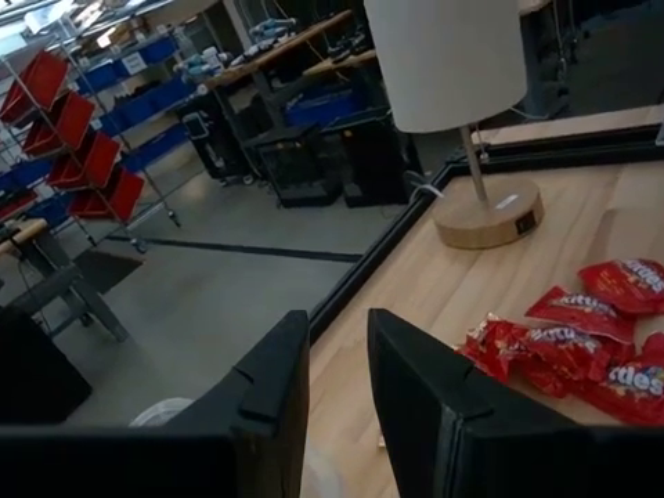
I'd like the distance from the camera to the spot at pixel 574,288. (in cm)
48.3 cm
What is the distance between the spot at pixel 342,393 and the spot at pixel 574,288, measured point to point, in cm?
26.4 cm
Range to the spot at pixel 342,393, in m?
0.475 m
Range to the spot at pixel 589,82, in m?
3.054 m
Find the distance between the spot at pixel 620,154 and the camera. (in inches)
25.4 in
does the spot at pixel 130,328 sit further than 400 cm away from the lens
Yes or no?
no
